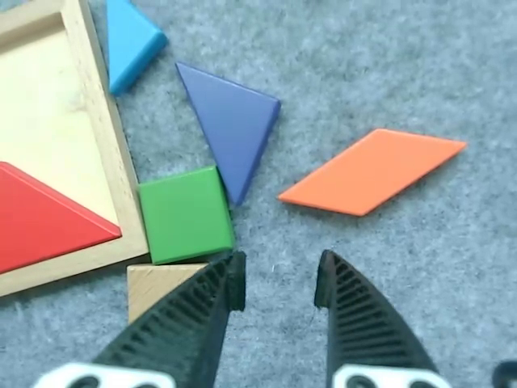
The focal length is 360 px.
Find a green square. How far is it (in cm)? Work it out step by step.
Location: (187, 213)
Opposite edges: (144, 224), (228, 205)
Size in the image = sqrt((228 - 144)^2 + (224 - 205)^2) = 86 px
Physical size: about 3.7 cm
Distance = focal length * physical size / size in the image = 360 * 3.7 / 86 = 15.5 cm
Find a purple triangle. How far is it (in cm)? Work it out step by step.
Location: (230, 121)
Opposite edges: (205, 135), (280, 104)
Size in the image = sqrt((280 - 205)^2 + (135 - 104)^2) = 81 px
Physical size: about 3.5 cm
Distance = focal length * physical size / size in the image = 360 * 3.5 / 81 = 15.6 cm
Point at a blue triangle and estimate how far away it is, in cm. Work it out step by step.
Location: (130, 41)
Opposite edges: (107, 47), (164, 45)
Size in the image = sqrt((164 - 107)^2 + (47 - 45)^2) = 57 px
Physical size: about 2.5 cm
Distance = focal length * physical size / size in the image = 360 * 2.5 / 57 = 15.8 cm
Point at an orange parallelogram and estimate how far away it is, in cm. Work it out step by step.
Location: (371, 170)
Opposite edges: (354, 143), (390, 198)
Size in the image = sqrt((390 - 354)^2 + (198 - 143)^2) = 66 px
Physical size: about 2.7 cm
Distance = focal length * physical size / size in the image = 360 * 2.7 / 66 = 14.7 cm
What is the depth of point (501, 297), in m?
0.152
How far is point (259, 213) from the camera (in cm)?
16.3
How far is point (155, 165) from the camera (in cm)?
16.8
